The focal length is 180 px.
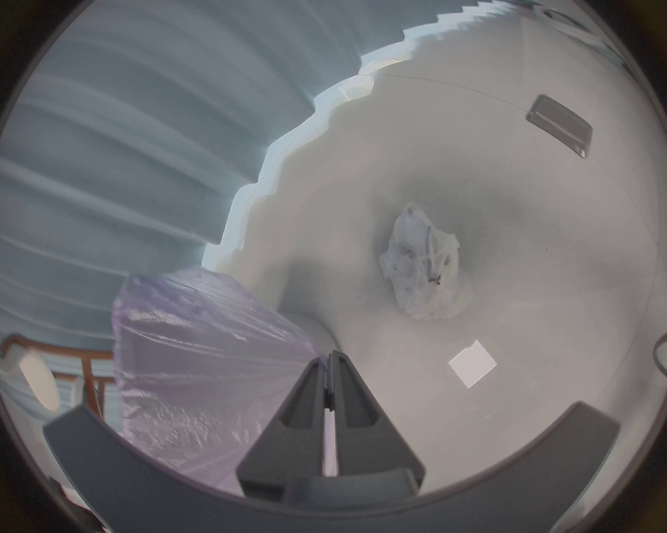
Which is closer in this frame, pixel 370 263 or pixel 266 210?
pixel 370 263

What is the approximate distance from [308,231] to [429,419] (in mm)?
337

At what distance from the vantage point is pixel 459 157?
197 millimetres

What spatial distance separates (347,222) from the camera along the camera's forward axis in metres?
0.28

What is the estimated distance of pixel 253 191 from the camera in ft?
1.52

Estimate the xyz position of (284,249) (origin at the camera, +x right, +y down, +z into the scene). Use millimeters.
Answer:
(-94, -34, 345)

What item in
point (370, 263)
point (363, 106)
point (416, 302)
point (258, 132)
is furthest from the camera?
point (258, 132)

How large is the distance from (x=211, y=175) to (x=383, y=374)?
0.59 metres

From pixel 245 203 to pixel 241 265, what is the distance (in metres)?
0.19

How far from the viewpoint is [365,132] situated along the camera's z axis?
0.29m

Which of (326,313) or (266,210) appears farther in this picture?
(266,210)

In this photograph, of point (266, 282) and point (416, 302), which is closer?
point (416, 302)

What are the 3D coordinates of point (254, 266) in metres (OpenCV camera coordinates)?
(-0.178, -0.002, 0.388)

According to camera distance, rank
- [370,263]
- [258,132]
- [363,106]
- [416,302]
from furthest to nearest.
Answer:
[258,132] > [363,106] > [370,263] > [416,302]

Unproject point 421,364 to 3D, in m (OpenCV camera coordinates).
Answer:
(0.107, 0.117, 0.187)

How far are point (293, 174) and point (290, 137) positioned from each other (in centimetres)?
14.8

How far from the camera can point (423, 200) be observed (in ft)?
0.72

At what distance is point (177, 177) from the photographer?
0.34 metres

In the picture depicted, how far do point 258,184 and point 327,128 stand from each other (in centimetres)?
23.9

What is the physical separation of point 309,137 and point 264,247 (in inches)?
11.14

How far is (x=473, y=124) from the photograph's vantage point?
184mm

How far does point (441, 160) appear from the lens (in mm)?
210

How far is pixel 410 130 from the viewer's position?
0.24 m
